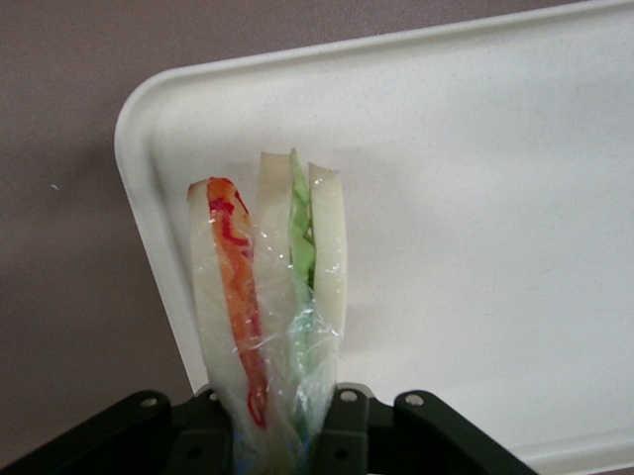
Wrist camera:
### How far would I have to move to get from the spot at [406, 116] to the spot at [531, 263] in a straight line? Report lengths in inches. Tell me briefly.
Estimated: 4.1 inches.

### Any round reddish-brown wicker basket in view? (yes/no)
no

### Point to a sandwich, then give the depth in inches.
[268, 308], 4.1 inches

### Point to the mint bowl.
There isn't a mint bowl in this view.

